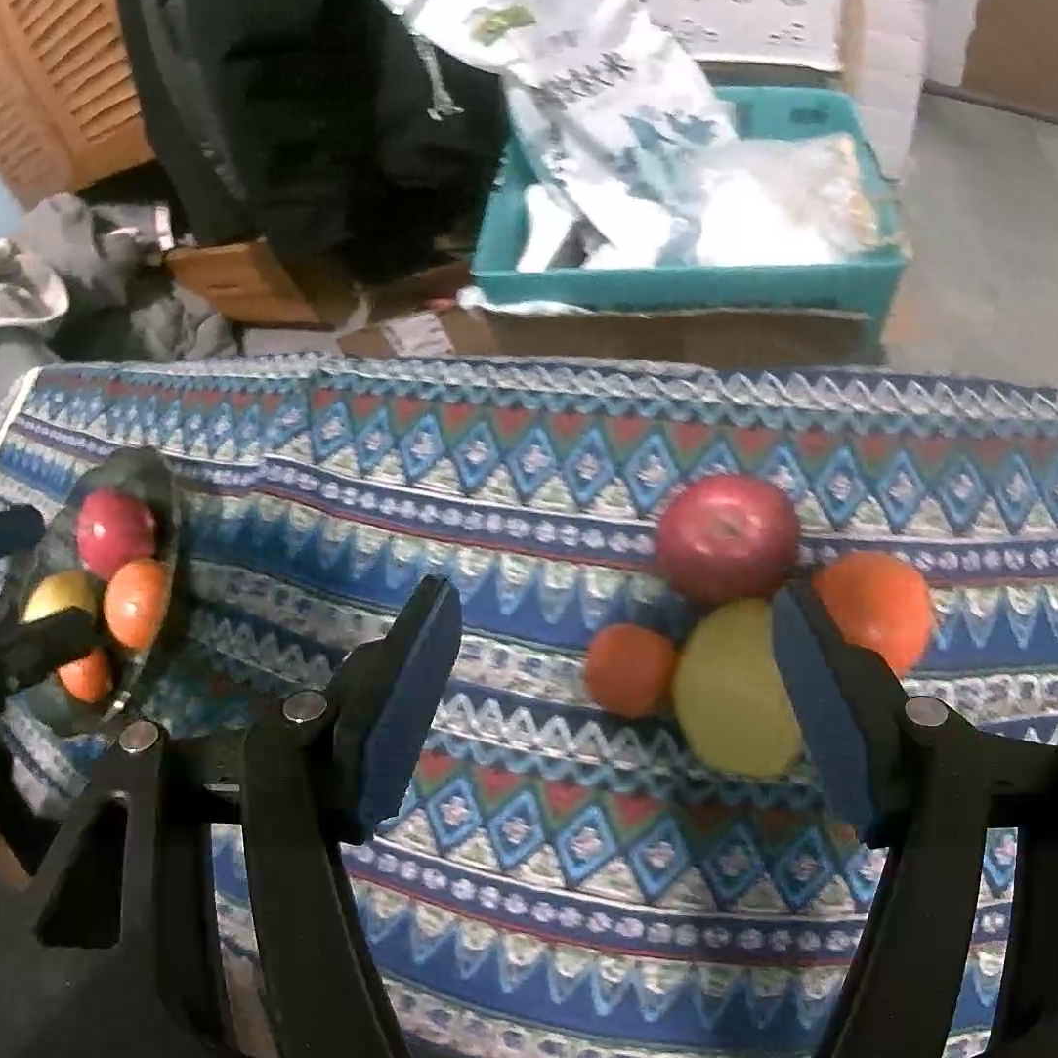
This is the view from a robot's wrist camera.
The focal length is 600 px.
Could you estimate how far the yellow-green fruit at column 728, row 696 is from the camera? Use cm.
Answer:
23
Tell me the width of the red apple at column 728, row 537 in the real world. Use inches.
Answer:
3
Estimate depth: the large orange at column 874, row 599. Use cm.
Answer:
24
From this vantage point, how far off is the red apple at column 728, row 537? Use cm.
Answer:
27
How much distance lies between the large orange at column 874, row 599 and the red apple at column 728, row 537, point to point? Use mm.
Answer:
73
